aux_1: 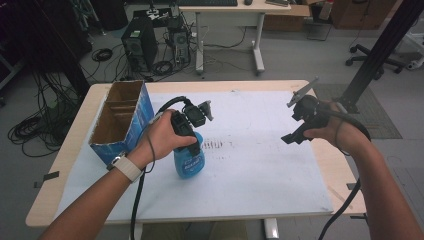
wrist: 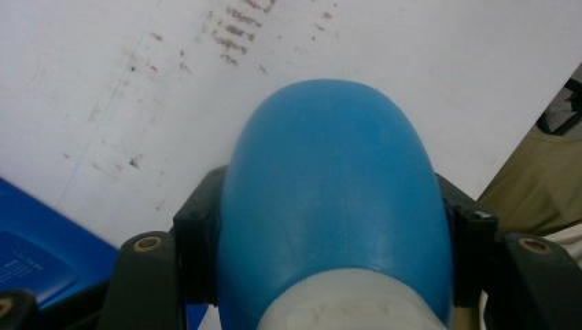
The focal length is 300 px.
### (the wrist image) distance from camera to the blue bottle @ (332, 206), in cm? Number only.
7.1

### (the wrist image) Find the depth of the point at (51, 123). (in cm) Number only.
24.5

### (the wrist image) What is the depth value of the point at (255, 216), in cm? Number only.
7.4

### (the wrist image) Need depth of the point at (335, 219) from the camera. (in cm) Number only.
7.0

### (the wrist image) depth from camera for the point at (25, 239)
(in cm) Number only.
21.3

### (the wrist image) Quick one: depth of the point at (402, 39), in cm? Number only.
22.6

